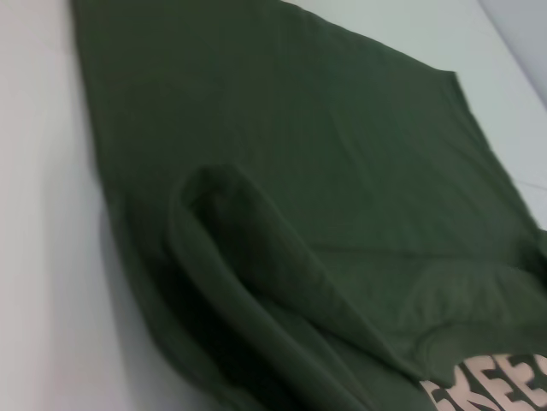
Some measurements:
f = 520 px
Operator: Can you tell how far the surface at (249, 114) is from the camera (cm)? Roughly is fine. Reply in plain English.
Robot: The range from the camera to the surface at (249, 114) is 39 cm.
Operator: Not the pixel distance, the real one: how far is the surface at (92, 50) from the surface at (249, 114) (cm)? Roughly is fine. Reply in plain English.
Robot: A string stretched from the surface at (92, 50) to the surface at (249, 114) would measure 12 cm.
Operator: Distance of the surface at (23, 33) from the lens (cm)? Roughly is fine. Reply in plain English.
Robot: From the viewpoint of this photo, the surface at (23, 33) is 30 cm away.
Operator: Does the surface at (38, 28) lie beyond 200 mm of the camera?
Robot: yes
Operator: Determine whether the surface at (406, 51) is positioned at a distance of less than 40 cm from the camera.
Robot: no
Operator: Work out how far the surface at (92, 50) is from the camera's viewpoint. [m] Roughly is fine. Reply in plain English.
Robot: Along the camera's viewing axis, the surface at (92, 50) is 0.32 m out.
